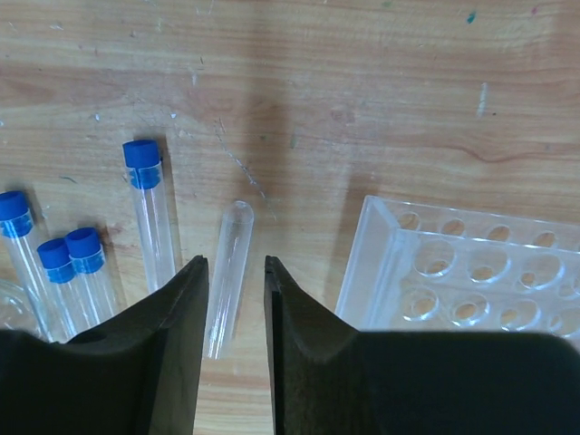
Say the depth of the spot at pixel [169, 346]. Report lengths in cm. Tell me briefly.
It's roughly 7.8 cm from the lens.
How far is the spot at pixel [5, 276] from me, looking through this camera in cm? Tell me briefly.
Looks like 16.8 cm.
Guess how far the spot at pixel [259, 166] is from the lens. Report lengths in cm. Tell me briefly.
About 15.4 cm from the camera.
